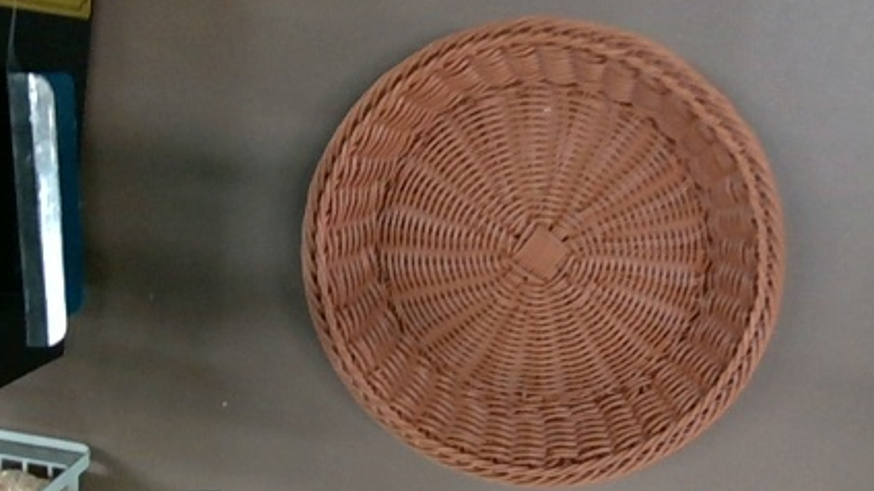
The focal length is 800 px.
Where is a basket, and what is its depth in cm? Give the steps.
Position in the image: (545, 238)
Edges: (304, 252), (784, 252)
Size in the image = 784 - 304 = 480 px
Real size ~ 29.0 cm
Depth = focal length * real size / size in the image = 800 * 29.0 / 480 = 48.3 cm
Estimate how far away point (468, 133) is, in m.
0.510
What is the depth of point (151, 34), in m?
0.523
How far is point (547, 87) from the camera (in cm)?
50.2
